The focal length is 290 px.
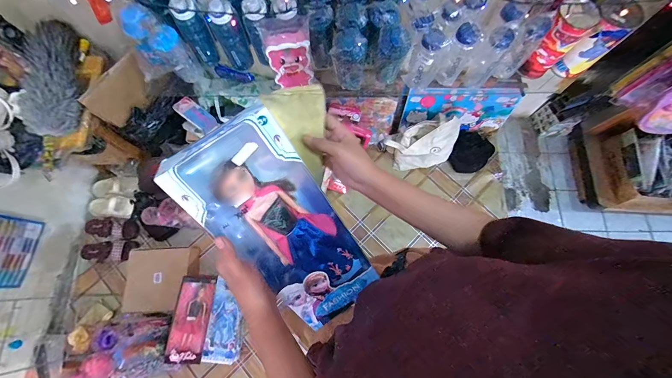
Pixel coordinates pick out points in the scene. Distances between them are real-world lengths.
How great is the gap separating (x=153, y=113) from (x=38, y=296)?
870mm

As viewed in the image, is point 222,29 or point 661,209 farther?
point 661,209

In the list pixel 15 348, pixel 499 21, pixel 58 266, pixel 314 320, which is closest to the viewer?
pixel 314 320

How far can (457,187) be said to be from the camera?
1425mm

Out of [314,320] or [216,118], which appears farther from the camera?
[216,118]

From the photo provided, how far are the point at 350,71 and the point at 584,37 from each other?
0.612 metres

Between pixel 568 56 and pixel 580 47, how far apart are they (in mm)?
58

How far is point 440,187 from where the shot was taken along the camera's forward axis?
4.733 ft

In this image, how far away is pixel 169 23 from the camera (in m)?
0.808

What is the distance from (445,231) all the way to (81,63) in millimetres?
1332

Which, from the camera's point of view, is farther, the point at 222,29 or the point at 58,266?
the point at 58,266

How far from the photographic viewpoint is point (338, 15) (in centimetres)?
80.2

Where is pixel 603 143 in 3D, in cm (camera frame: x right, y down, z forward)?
(119.9, -20.2, 130.7)

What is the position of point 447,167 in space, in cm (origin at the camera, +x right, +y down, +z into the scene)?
(55.6, -10.5, 145.2)

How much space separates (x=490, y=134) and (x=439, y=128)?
1.135ft

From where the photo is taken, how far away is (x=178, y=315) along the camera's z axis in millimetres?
1204

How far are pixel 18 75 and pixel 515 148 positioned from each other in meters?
1.959

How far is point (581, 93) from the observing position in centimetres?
128.3

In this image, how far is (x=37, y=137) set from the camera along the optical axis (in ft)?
3.070

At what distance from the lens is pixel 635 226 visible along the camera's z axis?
133.2 centimetres

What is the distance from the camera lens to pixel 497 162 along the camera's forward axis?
1.455m

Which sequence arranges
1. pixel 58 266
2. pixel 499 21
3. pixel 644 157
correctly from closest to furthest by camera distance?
1. pixel 499 21
2. pixel 644 157
3. pixel 58 266

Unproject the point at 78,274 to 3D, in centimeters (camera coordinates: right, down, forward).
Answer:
(-118.5, 39.5, 134.6)
